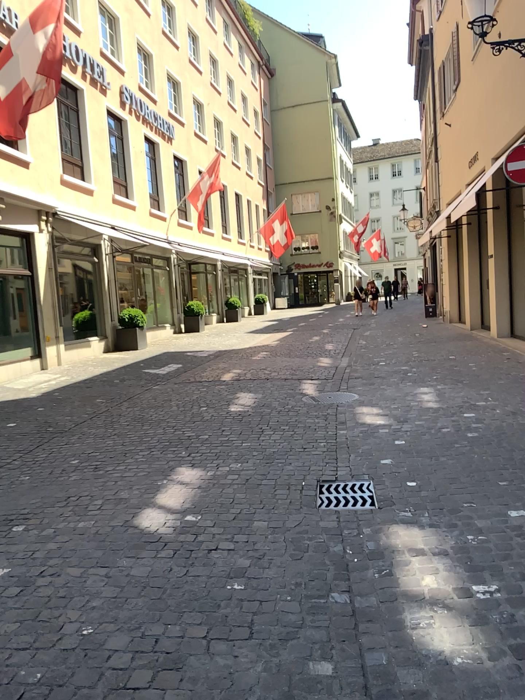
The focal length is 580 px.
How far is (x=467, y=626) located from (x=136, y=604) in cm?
137

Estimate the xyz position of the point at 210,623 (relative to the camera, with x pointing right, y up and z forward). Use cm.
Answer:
(-21, -112, 237)

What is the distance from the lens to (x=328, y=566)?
9.30ft

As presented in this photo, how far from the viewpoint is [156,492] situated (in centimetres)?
401

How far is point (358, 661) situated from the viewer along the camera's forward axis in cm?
209

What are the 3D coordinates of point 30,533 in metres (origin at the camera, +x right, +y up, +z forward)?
(-1.37, -1.09, 3.42)

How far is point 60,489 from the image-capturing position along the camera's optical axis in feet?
13.7

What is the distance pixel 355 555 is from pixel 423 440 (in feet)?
7.00

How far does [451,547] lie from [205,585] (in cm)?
125

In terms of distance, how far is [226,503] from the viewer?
375 cm

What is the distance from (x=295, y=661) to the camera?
2111mm

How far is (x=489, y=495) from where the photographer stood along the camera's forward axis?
360 cm

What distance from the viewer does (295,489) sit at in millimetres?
3967

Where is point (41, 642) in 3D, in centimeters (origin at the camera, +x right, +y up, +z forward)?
(-87, -115, 228)

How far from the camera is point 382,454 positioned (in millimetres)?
4637
